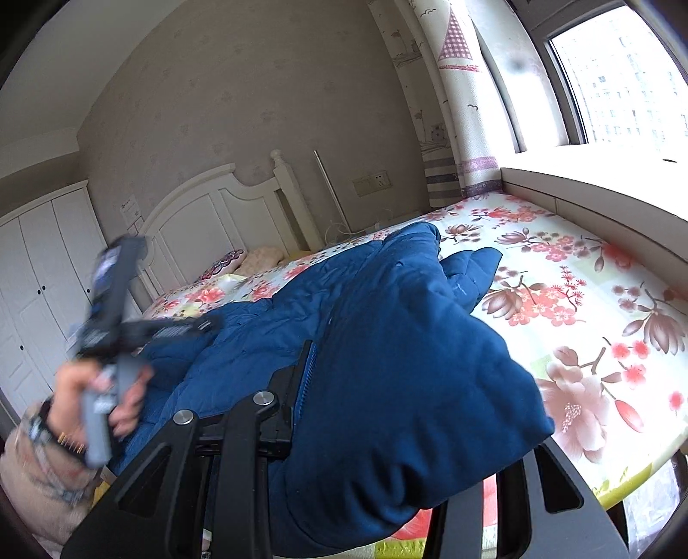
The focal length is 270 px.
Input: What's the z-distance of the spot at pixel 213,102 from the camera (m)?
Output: Around 1.092 m.
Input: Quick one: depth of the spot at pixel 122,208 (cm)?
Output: Looks like 148.7 cm.
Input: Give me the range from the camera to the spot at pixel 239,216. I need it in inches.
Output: I'd say 52.6 in.
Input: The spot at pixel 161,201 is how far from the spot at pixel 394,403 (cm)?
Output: I'd say 184.2 cm.
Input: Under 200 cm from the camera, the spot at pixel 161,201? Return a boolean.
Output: True
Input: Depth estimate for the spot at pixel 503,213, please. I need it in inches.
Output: Approximately 16.3 in.
